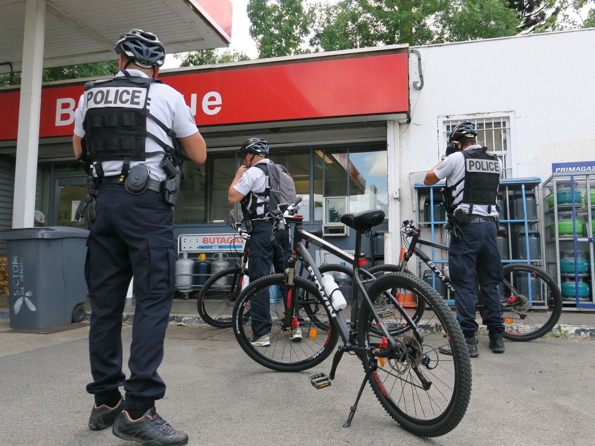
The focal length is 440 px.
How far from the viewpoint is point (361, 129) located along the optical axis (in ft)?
23.8

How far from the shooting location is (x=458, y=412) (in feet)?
6.75

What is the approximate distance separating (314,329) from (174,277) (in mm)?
1455

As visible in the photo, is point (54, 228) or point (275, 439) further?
point (54, 228)

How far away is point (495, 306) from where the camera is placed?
414cm

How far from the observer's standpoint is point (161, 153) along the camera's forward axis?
234cm

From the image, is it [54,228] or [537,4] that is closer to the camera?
[54,228]

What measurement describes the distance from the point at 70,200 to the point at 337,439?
30.1ft

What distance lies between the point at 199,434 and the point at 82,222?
7354mm

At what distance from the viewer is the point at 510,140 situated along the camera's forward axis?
6.76 m

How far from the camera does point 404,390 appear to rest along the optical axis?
2.43 metres

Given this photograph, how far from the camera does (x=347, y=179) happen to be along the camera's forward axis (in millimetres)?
7859

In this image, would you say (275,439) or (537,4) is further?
(537,4)

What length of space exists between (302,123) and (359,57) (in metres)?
1.31

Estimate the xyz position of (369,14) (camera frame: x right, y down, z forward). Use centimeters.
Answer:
(341, -984, 2062)

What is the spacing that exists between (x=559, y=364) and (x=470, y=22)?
714 inches

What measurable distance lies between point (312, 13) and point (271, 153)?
17352 mm

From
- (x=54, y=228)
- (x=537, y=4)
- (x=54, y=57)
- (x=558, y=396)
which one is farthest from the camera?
(x=537, y=4)

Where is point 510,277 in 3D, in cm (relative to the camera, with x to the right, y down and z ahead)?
(223, 57, 459)

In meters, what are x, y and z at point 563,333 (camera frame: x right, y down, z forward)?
(2.94, 1.22, 4.82)

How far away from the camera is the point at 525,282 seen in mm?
4559

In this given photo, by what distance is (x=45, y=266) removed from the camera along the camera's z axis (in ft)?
17.3

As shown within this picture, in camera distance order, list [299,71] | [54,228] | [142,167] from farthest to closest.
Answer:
[299,71], [54,228], [142,167]
